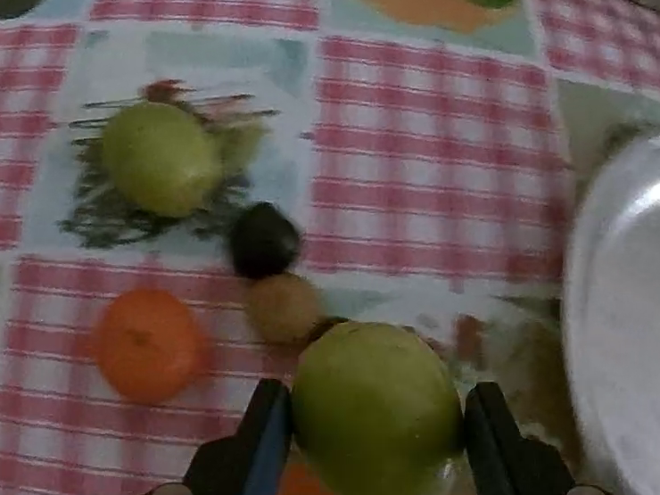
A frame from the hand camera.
<question>If the camera may only move in a straight line, which of the dark plum or the green apple is the longer trip to bump?</question>
<answer>the dark plum</answer>
<question>If the dark plum is struck on the side facing away from the green apple, which way does it get knocked from the camera's view, left or right?</question>
<answer>right</answer>
<question>If you removed whichever of the dark plum or the green apple is further left in the image, which would remain?</question>
<answer>the green apple</answer>
<question>Someone ordered these by distance from the lens, farthest first: the dark plum, then the green apple. Is that correct or wrong?</question>
<answer>correct</answer>
